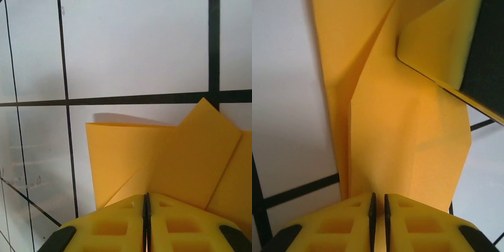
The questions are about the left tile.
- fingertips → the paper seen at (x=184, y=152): 3 cm
